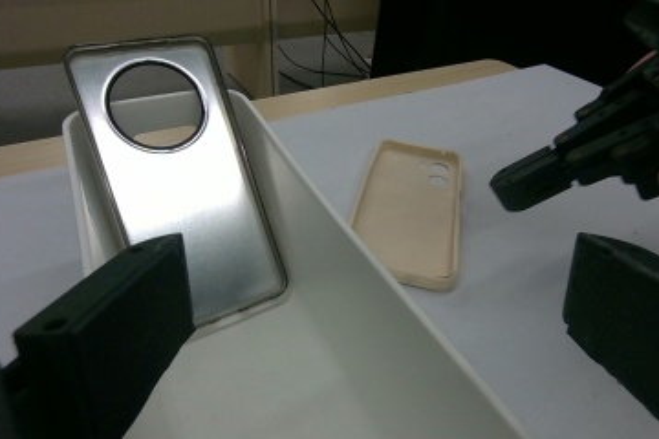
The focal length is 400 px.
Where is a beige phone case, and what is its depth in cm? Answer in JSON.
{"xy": [407, 207], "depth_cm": 32.9}
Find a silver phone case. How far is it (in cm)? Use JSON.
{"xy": [180, 187], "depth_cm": 23.1}
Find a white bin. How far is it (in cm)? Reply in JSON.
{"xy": [330, 364], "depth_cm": 21.4}
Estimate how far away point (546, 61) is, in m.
1.180
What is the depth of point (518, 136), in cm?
44.1
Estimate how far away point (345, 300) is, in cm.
18.1
